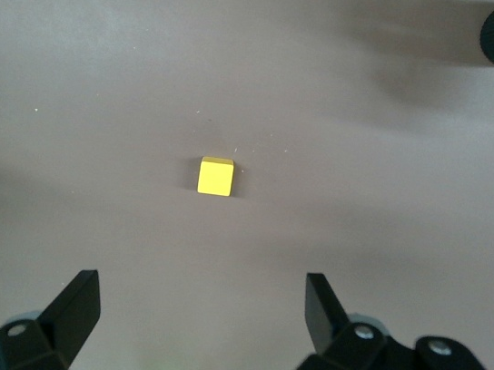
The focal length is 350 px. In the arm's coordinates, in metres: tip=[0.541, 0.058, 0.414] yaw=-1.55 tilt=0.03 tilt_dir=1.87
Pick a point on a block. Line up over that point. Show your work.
Block: at (215, 175)
Spot straight below the gripper: (226, 161)
Error right in the picture ≈ -0.016 m
Error up in the picture ≈ -0.019 m
Picture right, in the arm's axes = (cos(yaw), sin(yaw)) = (cos(-1.55), sin(-1.55)) = (0.021, -1.000)
Picture up, in the arm's axes = (-sin(yaw), cos(yaw)) = (1.000, 0.021)
Move = error right * picture right + error up * picture up = -0.016 * (0.021, -1.000) + (-0.019) * (1.000, 0.021) = (-0.019, 0.016) m
Goal = tip + move = (0.541, 0.058) + (-0.019, 0.016) = (0.522, 0.074) m
Length of the move = sqrt((-0.019)^2 + 0.016^2) = 0.025 m
Lined up before moving (within 0.02 m)? 0.025 >= 0.02, so no
